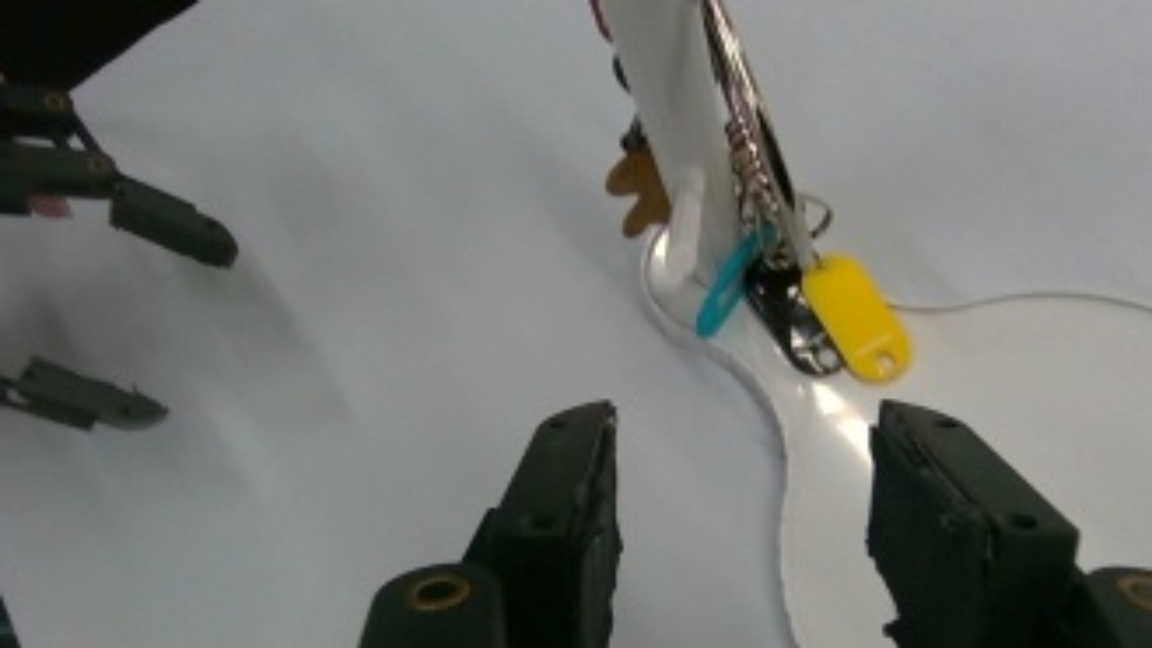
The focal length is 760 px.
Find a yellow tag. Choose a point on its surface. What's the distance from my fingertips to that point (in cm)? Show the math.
Where the fingertips would meet: pixel (741, 464), depth ≈ 11.2 cm
Yellow tag: pixel (845, 299), depth ≈ 25.6 cm
Ahead = object depth - fingertip depth = 25.6 - 11.2 = 14.4 cm
Right of the fingertips ≈ 4.6 cm
Down from the fingertips ≈ -4.7 cm
Total distance = √(ahead² + right² + down²) = √(14.4² + 4.6² + (-4.7)²) = 15.8 cm
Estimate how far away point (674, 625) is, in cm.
25.4
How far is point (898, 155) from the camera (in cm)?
28.3
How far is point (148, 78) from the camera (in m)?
0.365
